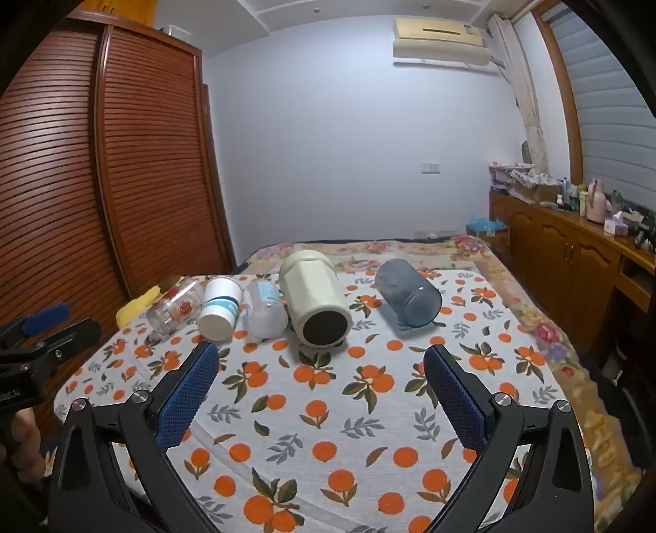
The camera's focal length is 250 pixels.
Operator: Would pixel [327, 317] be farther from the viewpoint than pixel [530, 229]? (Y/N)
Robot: N.
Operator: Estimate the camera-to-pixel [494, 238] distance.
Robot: About 1.57 m from the camera.
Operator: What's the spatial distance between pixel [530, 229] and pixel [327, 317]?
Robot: Straight line: 1.76 m.
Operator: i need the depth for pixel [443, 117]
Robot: It's about 1.72 m away.
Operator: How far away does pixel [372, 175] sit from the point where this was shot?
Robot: Pixel [372, 175] sits about 2.06 m away.
